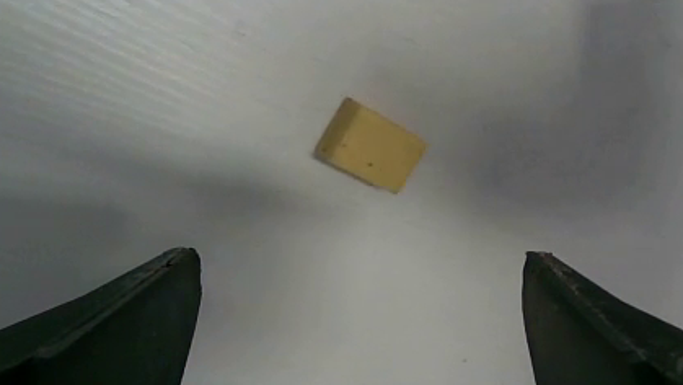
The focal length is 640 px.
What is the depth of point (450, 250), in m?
0.273
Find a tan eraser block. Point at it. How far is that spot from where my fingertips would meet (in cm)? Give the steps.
Where the fingertips would meet: pixel (357, 264), depth ≈ 14.9 cm
Tan eraser block: pixel (362, 144), depth ≈ 21.5 cm
Ahead = object depth − fingertip depth = 21.5 − 14.9 = 6.6 cm
Right of the fingertips ≈ -0.1 cm
Down from the fingertips ≈ -3.3 cm
Distance = √(ahead² + right² + down²) = √(6.6² + (-0.1)² + (-3.3)²) = 7.4 cm
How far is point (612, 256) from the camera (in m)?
0.329
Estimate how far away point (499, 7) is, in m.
0.231
